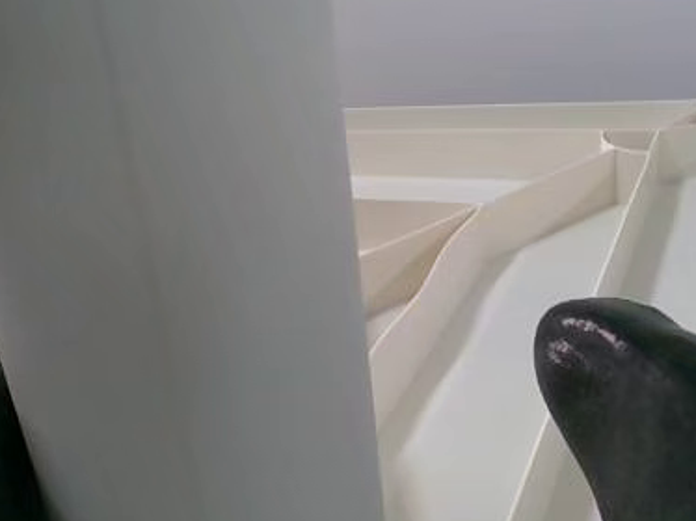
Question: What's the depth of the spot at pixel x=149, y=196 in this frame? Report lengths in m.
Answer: 0.058 metres.

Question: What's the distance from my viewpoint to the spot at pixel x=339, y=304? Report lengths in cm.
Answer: 7.2 centimetres.

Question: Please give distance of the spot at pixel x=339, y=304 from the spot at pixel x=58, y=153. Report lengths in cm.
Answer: 2.9 centimetres.

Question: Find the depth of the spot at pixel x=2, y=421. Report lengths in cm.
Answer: 6.9 centimetres.

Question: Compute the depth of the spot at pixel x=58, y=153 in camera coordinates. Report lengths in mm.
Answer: 57 millimetres.

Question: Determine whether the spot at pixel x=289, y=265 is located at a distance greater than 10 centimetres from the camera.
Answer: No.

